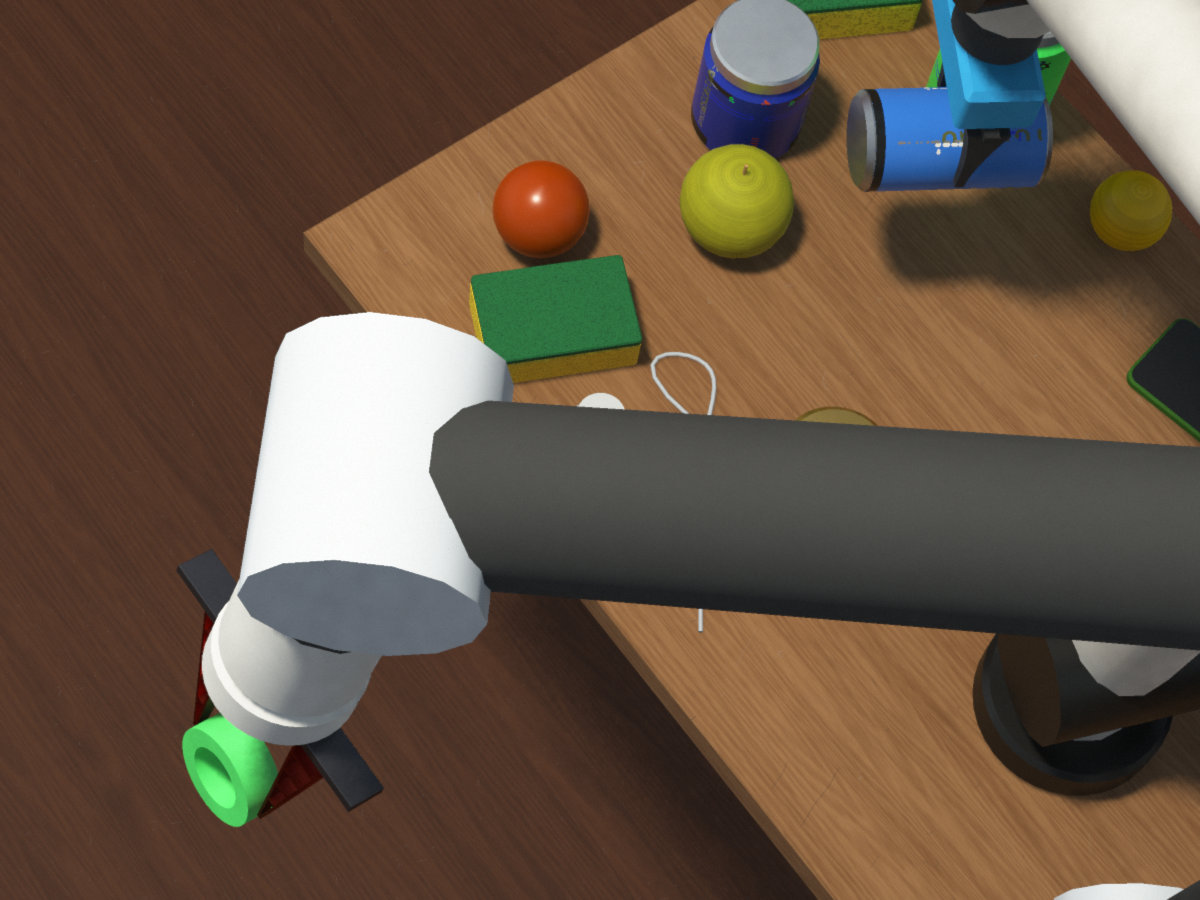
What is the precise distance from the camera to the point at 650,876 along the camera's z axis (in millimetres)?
2415

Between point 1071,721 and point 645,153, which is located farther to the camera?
point 645,153

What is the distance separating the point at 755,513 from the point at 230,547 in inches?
66.58

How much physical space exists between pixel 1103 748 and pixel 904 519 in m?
0.74

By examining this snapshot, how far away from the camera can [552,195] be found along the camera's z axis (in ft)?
5.47

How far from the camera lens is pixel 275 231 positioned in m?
2.69

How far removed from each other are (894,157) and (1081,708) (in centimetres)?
36.8

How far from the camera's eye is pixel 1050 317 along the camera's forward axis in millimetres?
1737

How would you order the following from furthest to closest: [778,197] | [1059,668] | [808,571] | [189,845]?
[189,845] → [778,197] → [1059,668] → [808,571]

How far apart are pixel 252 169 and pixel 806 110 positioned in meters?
1.10

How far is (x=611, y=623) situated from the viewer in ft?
5.30

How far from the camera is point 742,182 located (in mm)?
1677

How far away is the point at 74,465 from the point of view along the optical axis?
8.356 feet

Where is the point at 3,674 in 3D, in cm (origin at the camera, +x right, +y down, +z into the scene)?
(-58.8, 22.1, 244.5)

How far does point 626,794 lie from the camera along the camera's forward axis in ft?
8.03

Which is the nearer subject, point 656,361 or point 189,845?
point 656,361

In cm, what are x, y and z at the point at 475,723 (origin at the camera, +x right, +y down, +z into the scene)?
(-12.4, 27.2, 246.6)
